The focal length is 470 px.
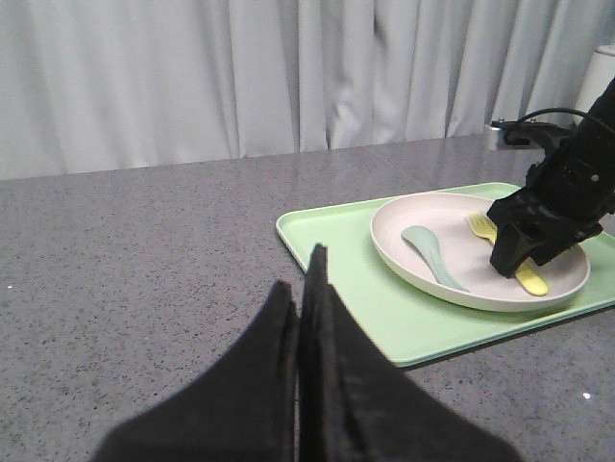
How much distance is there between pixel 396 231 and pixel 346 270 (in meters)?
0.10

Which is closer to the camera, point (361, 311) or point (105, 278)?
point (361, 311)

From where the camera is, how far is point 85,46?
0.64 meters

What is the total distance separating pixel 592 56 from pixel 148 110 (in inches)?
33.68

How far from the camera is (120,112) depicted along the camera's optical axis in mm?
698

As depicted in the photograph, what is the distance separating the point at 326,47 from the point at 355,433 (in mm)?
780

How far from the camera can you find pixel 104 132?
2.305 ft

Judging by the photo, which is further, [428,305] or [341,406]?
[428,305]

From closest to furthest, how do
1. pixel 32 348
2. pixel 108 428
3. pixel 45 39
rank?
pixel 108 428, pixel 32 348, pixel 45 39

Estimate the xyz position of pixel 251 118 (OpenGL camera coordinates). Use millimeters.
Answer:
(-93, 148, -768)

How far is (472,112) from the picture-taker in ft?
3.09

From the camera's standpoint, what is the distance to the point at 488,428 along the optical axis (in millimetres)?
338

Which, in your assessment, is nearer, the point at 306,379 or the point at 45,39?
the point at 306,379

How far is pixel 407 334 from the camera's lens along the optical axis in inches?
16.40

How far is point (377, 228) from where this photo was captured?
54.3 cm

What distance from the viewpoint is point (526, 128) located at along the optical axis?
0.47m

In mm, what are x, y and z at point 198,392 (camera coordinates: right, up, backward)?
(-16, -26, -68)

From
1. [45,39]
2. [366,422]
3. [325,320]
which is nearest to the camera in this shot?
[366,422]

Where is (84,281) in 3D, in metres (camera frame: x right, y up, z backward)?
(-0.222, -0.071, -0.471)

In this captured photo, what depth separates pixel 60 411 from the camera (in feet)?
1.10

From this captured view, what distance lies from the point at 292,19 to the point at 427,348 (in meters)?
0.55

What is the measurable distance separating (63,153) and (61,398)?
1.478 ft

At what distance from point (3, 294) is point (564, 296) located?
519 mm
